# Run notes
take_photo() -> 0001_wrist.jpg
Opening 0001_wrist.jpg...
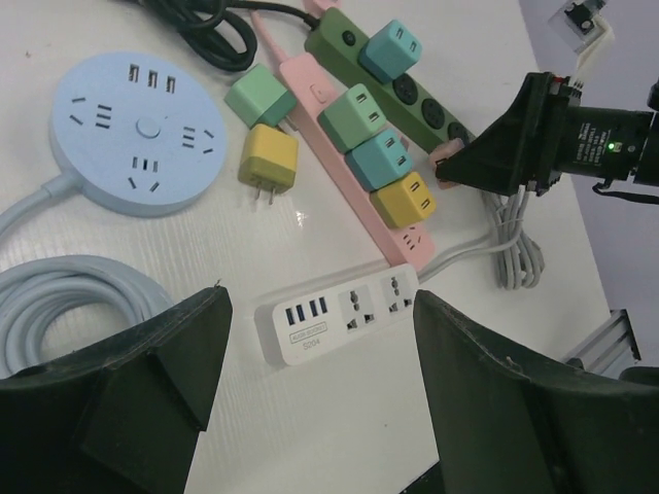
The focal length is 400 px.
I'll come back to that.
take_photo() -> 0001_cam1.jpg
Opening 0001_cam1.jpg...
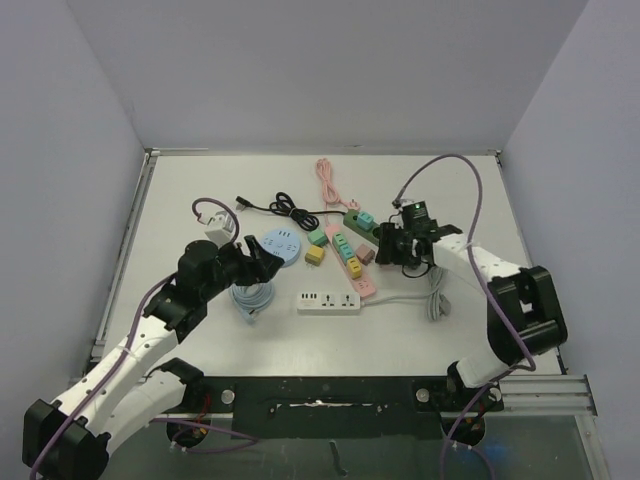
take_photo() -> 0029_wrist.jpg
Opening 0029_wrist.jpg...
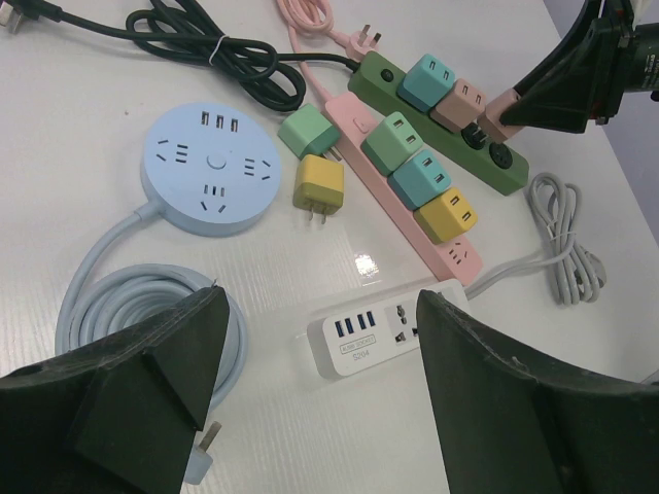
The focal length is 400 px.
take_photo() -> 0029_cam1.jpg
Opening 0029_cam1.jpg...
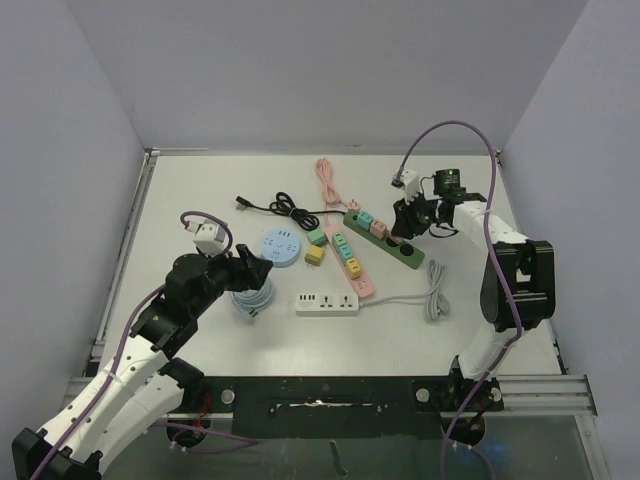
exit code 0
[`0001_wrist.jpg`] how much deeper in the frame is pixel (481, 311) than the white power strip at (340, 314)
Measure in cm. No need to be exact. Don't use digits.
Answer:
Fifteen centimetres.
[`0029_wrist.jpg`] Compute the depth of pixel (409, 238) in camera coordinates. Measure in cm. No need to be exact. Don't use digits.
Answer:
Forty-one centimetres.
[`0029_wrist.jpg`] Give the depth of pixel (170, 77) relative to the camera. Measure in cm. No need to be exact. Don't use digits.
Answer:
Thirty-five centimetres.
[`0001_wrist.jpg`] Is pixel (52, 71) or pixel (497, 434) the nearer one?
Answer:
Pixel (497, 434).
